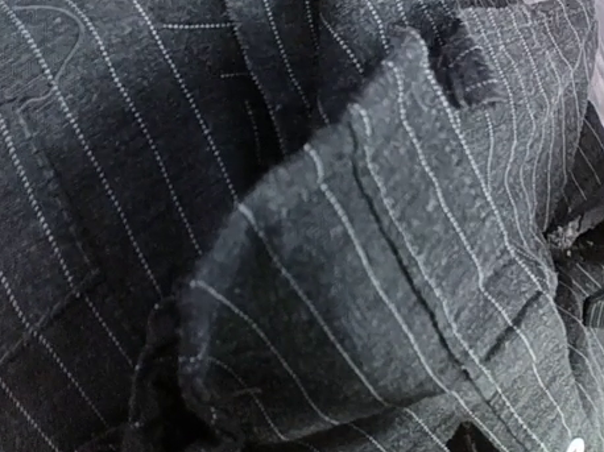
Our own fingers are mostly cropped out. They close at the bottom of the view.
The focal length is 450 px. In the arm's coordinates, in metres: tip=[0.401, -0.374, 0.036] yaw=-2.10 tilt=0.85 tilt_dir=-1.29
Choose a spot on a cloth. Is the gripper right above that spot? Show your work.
Cloth: pixel (285, 121)
Going straight down, the gripper lands at: (330, 440)
Offset right in the picture ≈ -0.006 m
Offset up in the picture ≈ 0.079 m
Picture right, in the arm's axes = (cos(yaw), sin(yaw)) = (cos(-2.10), sin(-2.10)) = (-0.505, -0.863)
Picture up, in the arm's axes = (-sin(yaw), cos(yaw)) = (0.863, -0.505)
Move = offset right × picture right + offset up × picture up = -0.006 × (-0.505, -0.863) + 0.079 × (0.863, -0.505) = (0.071, -0.035) m
Goal = tip + move = (0.401, -0.374) + (0.071, -0.035) = (0.472, -0.409) m
Length of the move = √(0.071² + (-0.035)²) = 0.079 m
Lined up (within 0.02 m)? 0.079 ≥ 0.02, so no
